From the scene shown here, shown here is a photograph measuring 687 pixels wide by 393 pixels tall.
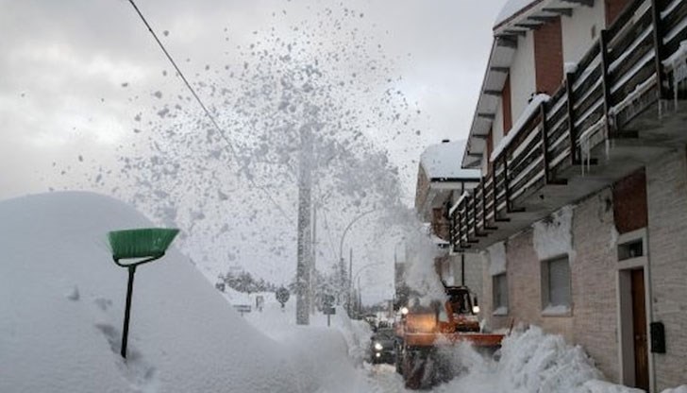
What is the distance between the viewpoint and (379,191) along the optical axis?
22.7 meters

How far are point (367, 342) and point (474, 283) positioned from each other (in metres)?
7.50

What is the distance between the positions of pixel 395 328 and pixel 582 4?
11.4m

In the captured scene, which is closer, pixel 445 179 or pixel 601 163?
pixel 601 163

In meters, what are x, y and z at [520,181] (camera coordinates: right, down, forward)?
(3.63, -0.30, 15.32)

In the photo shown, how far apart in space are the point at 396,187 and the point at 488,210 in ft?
14.8

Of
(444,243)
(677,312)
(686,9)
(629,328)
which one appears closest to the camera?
(686,9)

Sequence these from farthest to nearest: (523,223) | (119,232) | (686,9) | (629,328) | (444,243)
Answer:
(444,243), (523,223), (629,328), (686,9), (119,232)

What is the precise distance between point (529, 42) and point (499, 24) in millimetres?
993

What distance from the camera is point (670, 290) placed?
10258 mm

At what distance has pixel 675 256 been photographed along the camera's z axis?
10.1 meters

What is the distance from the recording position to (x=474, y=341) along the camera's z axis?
1808 centimetres

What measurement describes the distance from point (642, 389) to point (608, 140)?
4505 mm

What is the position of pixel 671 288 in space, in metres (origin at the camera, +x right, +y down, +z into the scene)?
(4.49, 1.26, 10.23)

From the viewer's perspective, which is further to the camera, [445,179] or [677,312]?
[445,179]

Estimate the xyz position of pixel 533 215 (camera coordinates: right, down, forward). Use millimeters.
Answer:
(4370, 445, 17172)

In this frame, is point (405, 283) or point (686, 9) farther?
point (405, 283)

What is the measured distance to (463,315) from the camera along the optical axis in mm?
21312

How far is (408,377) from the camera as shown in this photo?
61.5ft

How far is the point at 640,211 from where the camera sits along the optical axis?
1146cm

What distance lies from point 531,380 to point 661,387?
12.7 ft

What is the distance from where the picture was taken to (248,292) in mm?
66250

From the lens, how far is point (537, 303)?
60.2ft
